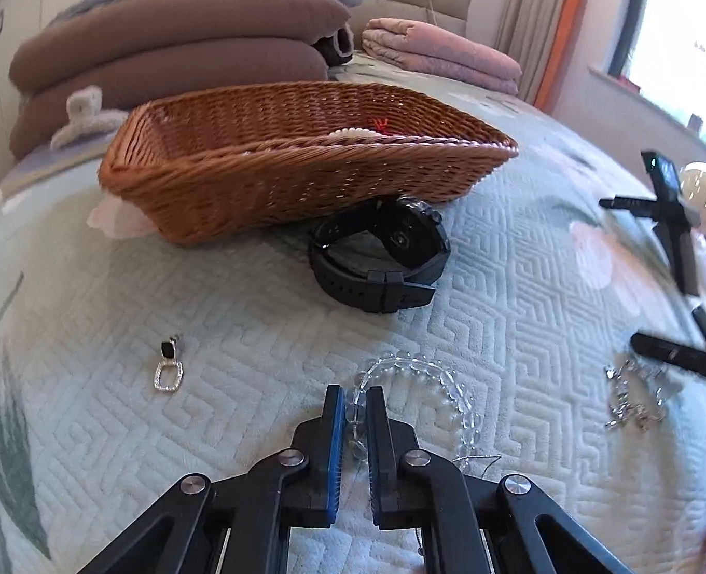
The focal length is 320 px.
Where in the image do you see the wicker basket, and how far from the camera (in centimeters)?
[281,186], 15.7 centimeters

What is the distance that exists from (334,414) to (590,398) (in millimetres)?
151

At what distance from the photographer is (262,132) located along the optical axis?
270mm

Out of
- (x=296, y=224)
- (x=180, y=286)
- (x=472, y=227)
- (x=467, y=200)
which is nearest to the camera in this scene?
(x=180, y=286)

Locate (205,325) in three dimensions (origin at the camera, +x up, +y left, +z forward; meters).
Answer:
(-0.018, 0.071, 0.142)

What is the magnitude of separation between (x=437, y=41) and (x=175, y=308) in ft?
4.29

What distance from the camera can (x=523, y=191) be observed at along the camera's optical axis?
311 millimetres

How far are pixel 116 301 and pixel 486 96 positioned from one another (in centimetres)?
117.5

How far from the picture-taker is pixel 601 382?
148mm

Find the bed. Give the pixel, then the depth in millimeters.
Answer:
(520, 279), 202 millimeters

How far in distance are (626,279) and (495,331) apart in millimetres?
215

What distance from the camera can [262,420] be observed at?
11.6 cm

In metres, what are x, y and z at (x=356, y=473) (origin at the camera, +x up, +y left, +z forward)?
(-0.070, -0.001, 0.107)

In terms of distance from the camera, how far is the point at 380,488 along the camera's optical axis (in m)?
0.07

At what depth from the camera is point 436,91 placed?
2.323 ft

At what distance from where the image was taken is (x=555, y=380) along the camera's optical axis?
0.480 ft

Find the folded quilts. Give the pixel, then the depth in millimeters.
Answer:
(172, 66), 363 millimeters

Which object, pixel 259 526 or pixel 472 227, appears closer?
pixel 259 526

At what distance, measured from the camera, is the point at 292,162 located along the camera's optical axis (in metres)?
0.14

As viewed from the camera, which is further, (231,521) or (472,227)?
(472,227)
